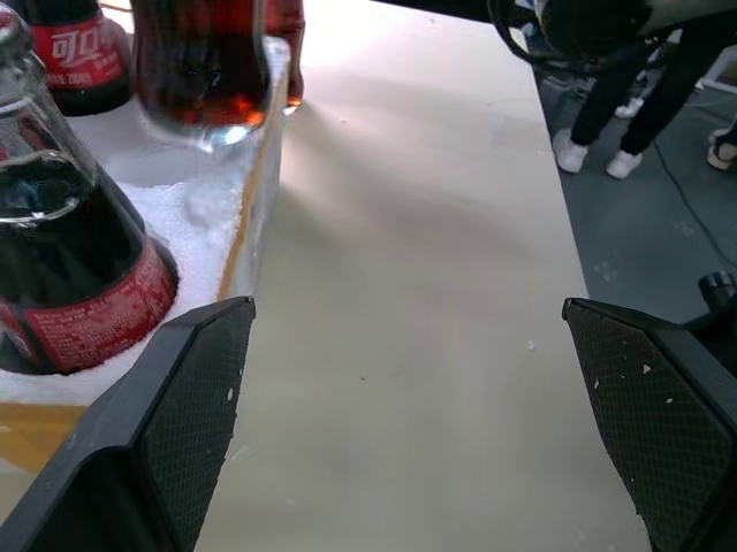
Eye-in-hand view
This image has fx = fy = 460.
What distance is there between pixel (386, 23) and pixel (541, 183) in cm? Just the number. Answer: 26.9
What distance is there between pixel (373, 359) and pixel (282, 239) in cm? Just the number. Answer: 9.6
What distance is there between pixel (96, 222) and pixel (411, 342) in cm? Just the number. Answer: 17.3
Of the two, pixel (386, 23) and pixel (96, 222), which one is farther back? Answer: pixel (386, 23)
